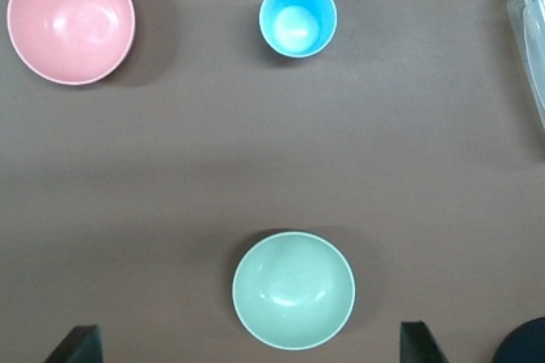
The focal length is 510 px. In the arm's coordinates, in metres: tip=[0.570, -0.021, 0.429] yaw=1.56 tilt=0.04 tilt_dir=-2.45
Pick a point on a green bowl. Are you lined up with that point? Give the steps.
Green bowl: at (292, 279)
Where the gripper would land: (283, 165)
Error right in the picture ≈ 0.009 m
Error up in the picture ≈ -0.136 m
Picture right, in the arm's axes = (cos(yaw), sin(yaw)) = (cos(1.56), sin(1.56)) = (0.011, 1.000)
Picture up, in the arm's axes = (-sin(yaw), cos(yaw)) = (-1.000, 0.011)
Move = error right * picture right + error up * picture up = 0.009 * (0.011, 1.000) + (-0.136) * (-1.000, 0.011) = (0.136, 0.008) m
Target = tip + move = (0.570, -0.021) + (0.136, 0.008) = (0.706, -0.013) m
Distance to move = sqrt(0.136^2 + 0.008^2) = 0.136 m
Lined up (within 0.02 m)? 0.136 >= 0.02, so no
